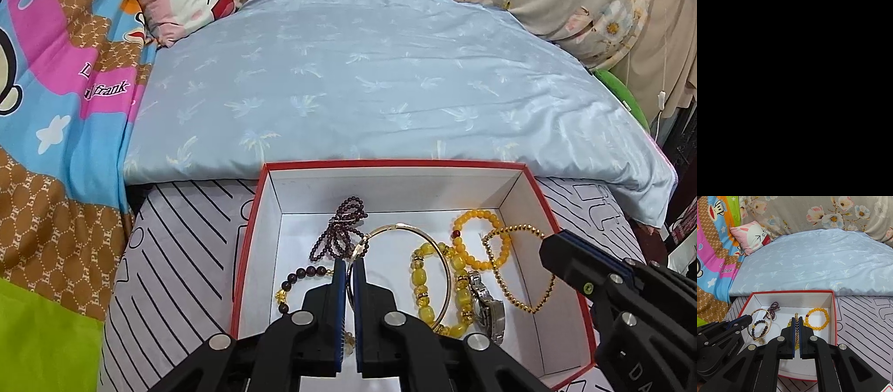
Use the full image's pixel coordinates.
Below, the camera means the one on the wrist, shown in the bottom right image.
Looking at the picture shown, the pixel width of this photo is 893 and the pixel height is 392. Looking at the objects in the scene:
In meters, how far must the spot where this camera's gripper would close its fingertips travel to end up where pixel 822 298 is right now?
0.12

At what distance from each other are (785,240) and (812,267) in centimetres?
57.0

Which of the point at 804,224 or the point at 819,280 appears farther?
the point at 804,224

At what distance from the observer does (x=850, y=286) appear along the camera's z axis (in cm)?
23.4

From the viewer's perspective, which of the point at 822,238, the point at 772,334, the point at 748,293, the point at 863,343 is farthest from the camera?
the point at 822,238

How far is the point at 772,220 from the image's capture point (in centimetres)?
71.8

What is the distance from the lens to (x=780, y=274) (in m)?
0.35

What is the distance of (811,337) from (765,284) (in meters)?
0.28

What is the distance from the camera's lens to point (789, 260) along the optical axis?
41.7 cm

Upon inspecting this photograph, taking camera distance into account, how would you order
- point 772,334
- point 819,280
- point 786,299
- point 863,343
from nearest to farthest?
point 863,343 → point 772,334 → point 786,299 → point 819,280

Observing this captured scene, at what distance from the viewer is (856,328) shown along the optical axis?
179 mm

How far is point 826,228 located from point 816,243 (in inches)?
16.15

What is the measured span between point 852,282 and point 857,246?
0.42 m

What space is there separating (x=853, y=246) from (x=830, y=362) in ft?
2.04

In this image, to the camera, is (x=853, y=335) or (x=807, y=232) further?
(x=807, y=232)

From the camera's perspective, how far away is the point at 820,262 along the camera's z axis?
1.154 feet

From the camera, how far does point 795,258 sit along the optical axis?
1.391 feet

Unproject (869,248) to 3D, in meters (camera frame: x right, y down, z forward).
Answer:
(0.498, -0.316, 0.424)

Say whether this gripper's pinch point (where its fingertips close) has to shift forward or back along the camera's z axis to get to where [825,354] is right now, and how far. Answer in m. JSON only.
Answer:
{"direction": "back", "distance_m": 0.072}

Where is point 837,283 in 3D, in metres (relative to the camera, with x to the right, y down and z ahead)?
(0.123, -0.030, 0.247)

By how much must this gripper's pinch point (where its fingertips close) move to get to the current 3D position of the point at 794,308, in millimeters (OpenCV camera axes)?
(-5, 1, 138)

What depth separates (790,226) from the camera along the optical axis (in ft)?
2.54

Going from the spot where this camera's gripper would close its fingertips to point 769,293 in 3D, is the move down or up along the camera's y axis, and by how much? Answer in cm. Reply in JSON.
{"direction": "up", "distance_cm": 4.2}

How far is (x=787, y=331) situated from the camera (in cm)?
9.1

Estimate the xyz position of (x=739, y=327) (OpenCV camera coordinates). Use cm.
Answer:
(-8.9, 5.3, 12.4)

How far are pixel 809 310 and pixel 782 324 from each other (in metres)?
0.08

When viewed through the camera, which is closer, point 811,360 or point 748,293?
point 811,360
